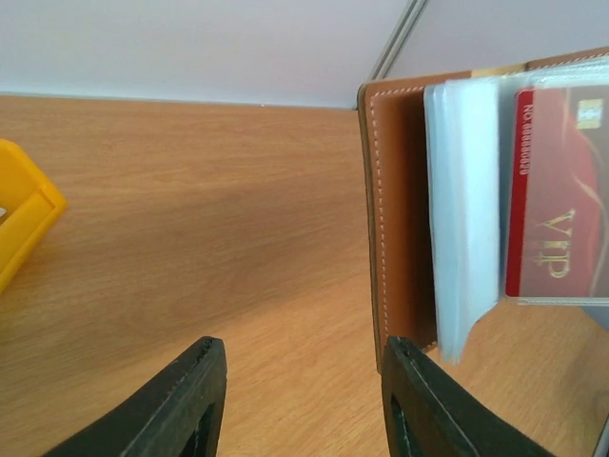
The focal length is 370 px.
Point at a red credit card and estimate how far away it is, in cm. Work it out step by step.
Position in the image: (559, 219)
Edges: (557, 88), (557, 296)
Size in pixels = 296 − 88 = 208 px
Actual size ≈ 8.4 cm
Depth = focal length × actual size / size in pixels = 370 × 8.4 / 208 = 14.9 cm
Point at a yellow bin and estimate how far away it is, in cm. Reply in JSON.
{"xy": [32, 204], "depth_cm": 31.4}
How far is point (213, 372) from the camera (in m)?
0.09
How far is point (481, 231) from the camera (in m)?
0.14
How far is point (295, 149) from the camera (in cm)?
64.3
